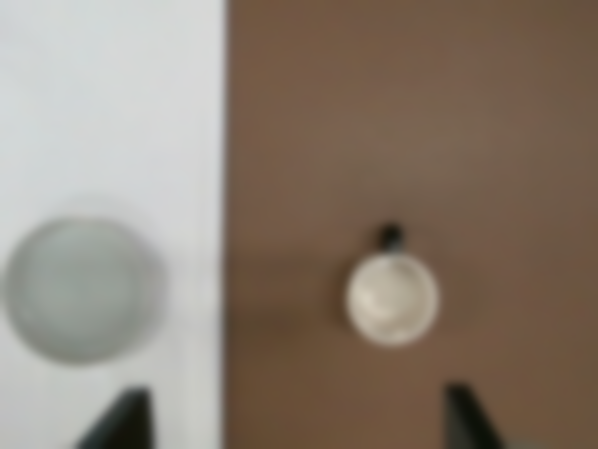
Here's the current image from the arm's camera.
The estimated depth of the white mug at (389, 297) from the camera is 60.6 centimeters.
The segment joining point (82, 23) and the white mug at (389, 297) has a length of 50.8 centimeters.
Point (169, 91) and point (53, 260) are 25.8 centimeters apart.
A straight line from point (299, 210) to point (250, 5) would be 25.6 centimeters long.
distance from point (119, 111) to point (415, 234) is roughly 39.5 centimeters
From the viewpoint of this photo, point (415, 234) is 60.0 centimeters away.
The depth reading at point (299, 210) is 61.1 centimeters.
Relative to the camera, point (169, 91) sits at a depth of 61.6 centimeters.
